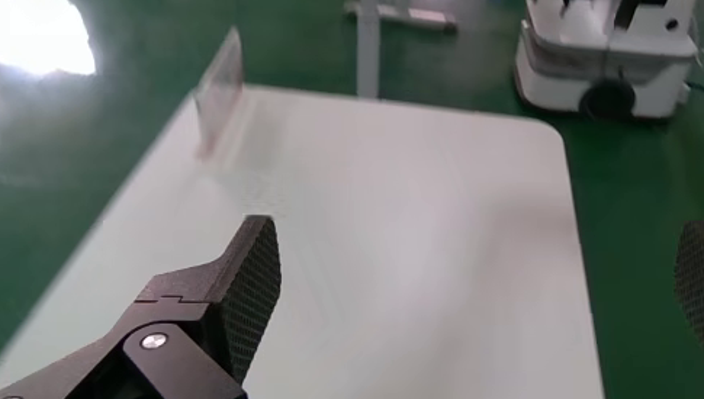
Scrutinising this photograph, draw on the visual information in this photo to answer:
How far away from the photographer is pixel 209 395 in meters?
0.097

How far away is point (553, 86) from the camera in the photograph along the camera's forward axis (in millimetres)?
1890

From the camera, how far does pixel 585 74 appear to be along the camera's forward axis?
6.018ft

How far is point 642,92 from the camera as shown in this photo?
1.815 metres

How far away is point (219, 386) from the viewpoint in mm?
99
